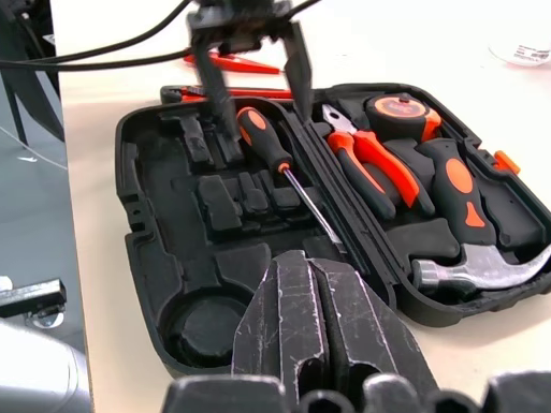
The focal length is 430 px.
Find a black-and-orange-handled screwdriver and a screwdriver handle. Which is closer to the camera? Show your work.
Black-and-orange-handled screwdriver: at (362, 145), depth ≈ 34.1 cm
Screwdriver handle: at (455, 190), depth ≈ 30.9 cm
Compare the depths: 30.9 < 34.1
Closer: screwdriver handle
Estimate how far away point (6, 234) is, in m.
1.20
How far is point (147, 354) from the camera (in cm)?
24.2
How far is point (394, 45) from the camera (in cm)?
54.5
